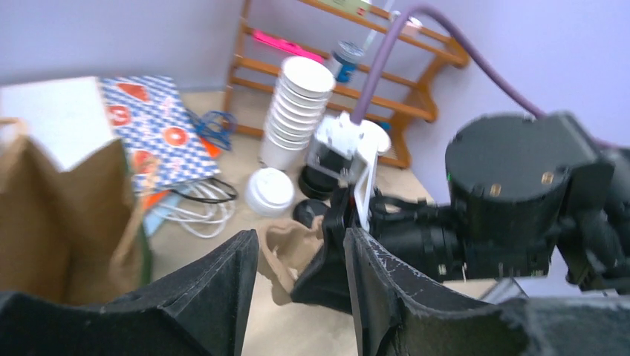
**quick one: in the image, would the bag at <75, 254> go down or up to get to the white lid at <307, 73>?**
up

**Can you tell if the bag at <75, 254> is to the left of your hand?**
yes

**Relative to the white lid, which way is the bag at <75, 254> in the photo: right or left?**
left

